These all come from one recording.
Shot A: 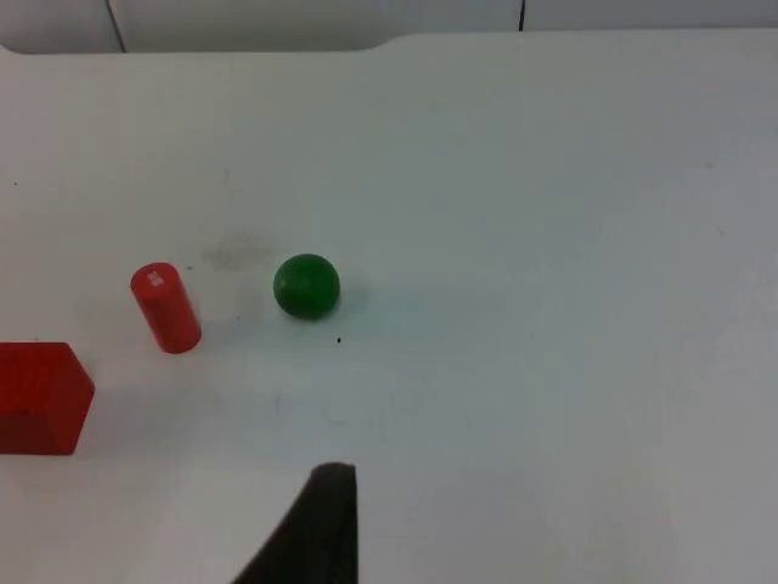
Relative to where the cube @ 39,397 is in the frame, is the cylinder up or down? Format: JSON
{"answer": "up"}
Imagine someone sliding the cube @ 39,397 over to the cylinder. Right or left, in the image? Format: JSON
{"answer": "right"}
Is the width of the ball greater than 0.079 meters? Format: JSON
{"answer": false}
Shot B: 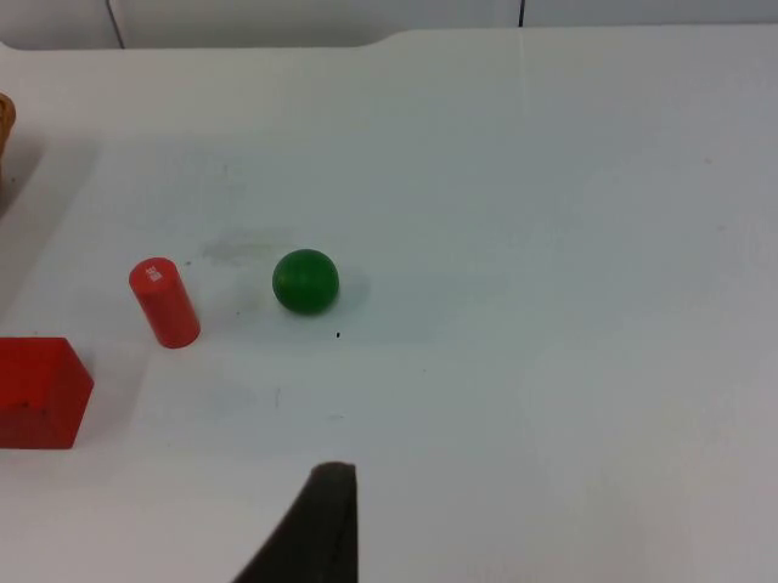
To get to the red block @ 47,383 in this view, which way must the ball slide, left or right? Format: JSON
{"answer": "left"}
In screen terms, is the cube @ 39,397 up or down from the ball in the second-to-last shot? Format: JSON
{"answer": "down"}
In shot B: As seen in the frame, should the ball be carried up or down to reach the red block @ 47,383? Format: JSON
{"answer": "down"}
